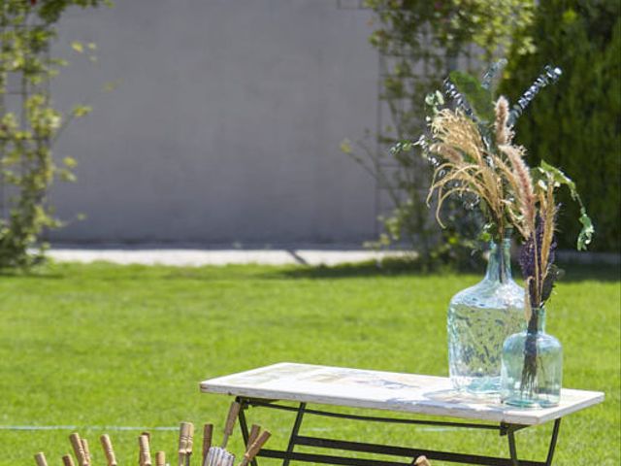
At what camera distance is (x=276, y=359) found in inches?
455

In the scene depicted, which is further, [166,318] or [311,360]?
[166,318]

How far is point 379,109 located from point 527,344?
15.5m

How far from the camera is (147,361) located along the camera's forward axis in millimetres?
11548

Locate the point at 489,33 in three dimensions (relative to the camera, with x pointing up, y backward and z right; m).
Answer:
(1.54, -17.11, 1.39)

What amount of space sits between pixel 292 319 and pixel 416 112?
4.31 metres

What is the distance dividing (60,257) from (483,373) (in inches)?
528

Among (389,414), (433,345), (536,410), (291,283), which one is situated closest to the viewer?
(536,410)

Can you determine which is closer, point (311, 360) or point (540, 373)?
point (540, 373)

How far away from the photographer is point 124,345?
40.4 feet

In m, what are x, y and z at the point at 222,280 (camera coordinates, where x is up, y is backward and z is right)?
(-0.36, -16.93, -0.67)

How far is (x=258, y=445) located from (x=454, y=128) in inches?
38.9

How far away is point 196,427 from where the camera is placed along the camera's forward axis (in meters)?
9.23

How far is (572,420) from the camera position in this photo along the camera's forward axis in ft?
31.0

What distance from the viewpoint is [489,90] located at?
6247 mm

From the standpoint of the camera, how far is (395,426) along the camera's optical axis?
9.44 meters

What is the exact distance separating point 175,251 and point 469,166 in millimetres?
14403

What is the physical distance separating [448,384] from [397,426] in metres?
3.11

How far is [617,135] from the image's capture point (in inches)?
714

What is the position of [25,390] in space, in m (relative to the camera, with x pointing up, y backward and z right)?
(-0.73, -10.28, -1.33)

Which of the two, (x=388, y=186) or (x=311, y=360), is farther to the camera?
(x=388, y=186)

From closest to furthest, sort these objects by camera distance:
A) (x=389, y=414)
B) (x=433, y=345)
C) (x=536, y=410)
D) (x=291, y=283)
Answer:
(x=536, y=410) < (x=389, y=414) < (x=433, y=345) < (x=291, y=283)

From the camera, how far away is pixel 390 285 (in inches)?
633
